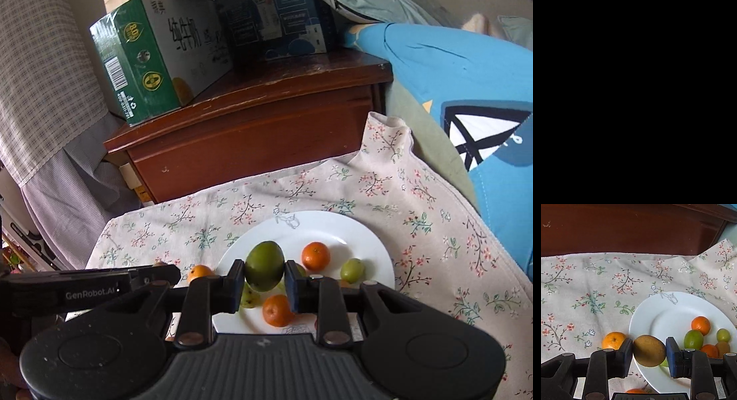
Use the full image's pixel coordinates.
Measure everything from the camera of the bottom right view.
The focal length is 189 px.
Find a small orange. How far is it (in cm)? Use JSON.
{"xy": [614, 340], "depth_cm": 21.9}
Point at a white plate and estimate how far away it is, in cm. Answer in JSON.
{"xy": [666, 314], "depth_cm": 30.4}
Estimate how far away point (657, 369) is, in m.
0.230
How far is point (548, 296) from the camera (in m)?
0.256
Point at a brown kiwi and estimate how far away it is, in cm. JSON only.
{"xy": [649, 351], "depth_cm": 14.5}
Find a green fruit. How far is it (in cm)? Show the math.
Pixel: (693, 339)
Edge pixels: (684, 339), (704, 340)
Span in the image = √((704 - 684)² + (340 - 339)²) = 20 px
True span ≈ 2.9 cm
Distance = focal length × true span / span in the image = 189 × 2.9 / 20 = 27.4 cm
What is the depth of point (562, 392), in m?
0.059
